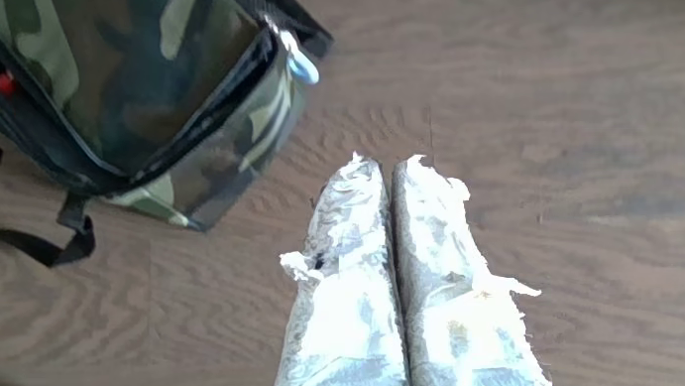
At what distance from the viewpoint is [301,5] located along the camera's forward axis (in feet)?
2.37

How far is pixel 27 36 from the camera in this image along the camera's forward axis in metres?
0.55

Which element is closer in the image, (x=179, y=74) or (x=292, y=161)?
(x=179, y=74)

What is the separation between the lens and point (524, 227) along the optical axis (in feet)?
2.10

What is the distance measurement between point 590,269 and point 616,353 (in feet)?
0.27

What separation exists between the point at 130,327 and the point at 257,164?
0.702 ft

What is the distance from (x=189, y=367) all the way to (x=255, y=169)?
0.21m

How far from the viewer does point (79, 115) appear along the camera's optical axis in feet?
1.76

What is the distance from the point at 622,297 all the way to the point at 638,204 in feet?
0.31

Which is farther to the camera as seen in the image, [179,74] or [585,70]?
[585,70]

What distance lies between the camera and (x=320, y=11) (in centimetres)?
71.7

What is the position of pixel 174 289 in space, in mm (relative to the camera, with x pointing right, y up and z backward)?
(-173, -99, -654)

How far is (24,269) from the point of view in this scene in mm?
672

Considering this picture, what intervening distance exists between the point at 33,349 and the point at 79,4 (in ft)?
1.16

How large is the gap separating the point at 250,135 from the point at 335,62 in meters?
0.17

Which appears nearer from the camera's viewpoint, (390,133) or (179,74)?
(179,74)

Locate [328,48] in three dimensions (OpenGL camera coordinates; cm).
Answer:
(-1.6, 15.7, -70.6)

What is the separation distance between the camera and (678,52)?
671 millimetres

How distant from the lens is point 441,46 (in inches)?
27.34

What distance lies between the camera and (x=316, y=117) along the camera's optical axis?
68.8 centimetres

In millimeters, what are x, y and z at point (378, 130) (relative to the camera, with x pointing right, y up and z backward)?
(37, 65, -678)
